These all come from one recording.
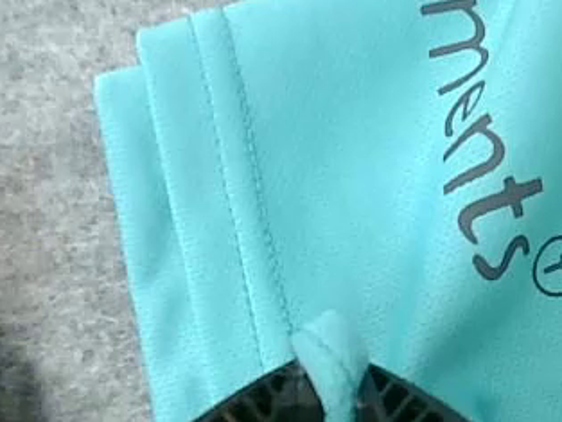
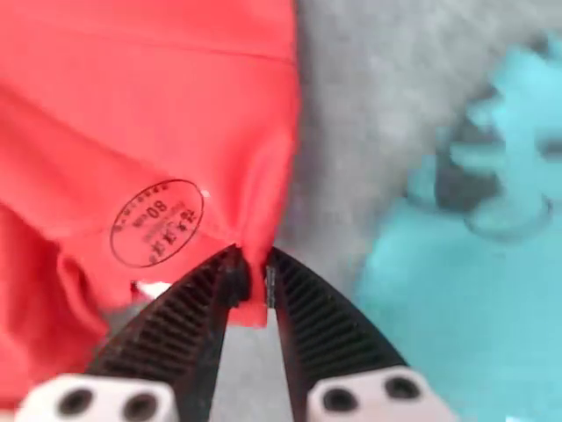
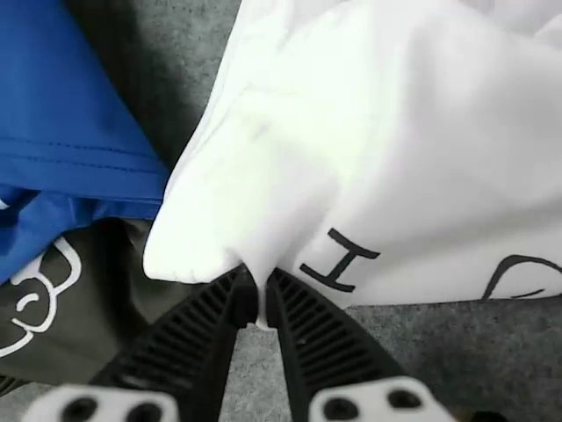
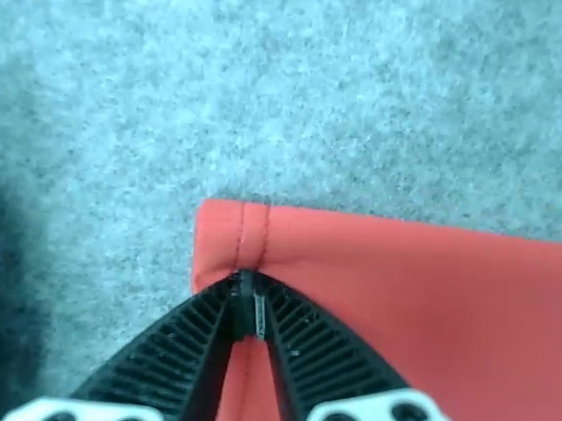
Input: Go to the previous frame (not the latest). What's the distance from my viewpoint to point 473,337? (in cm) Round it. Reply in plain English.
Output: Estimated at 16 centimeters.
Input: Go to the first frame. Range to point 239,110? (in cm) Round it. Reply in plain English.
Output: Roughly 16 centimeters from the viewpoint.
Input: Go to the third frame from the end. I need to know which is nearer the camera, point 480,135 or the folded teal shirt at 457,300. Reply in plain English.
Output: The nearer one is point 480,135.
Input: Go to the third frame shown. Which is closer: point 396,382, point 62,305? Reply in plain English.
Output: It's point 396,382.
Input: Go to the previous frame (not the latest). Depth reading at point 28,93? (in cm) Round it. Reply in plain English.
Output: 14 centimeters.
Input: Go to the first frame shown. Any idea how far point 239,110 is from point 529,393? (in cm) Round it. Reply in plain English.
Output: 8 centimeters
